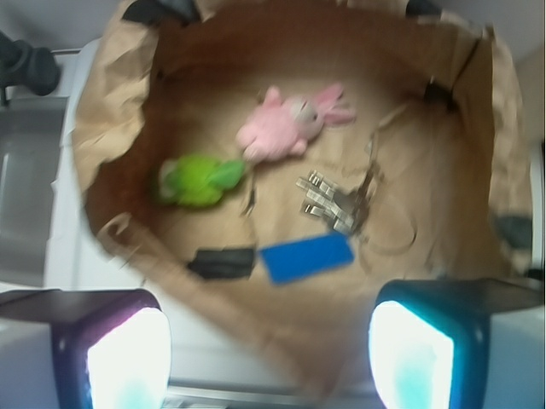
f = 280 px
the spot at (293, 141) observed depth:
22.4 cm
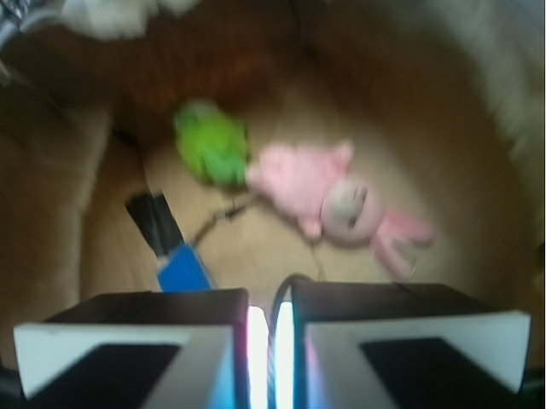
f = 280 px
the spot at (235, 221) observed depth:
19.8 cm
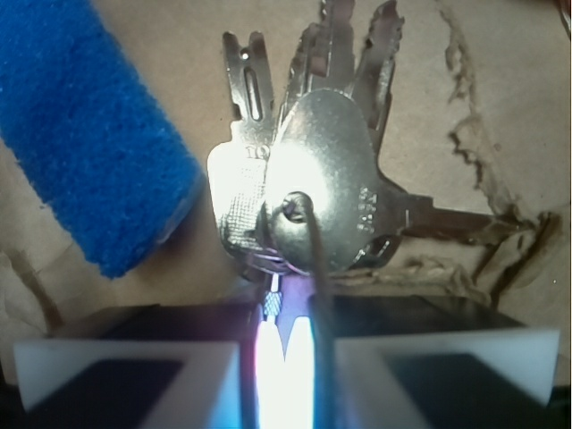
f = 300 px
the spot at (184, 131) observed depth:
6.7 cm
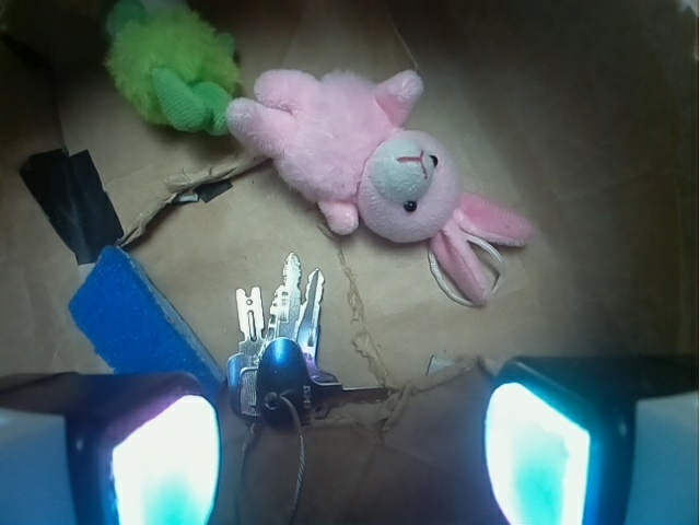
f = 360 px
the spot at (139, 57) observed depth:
11.5 cm
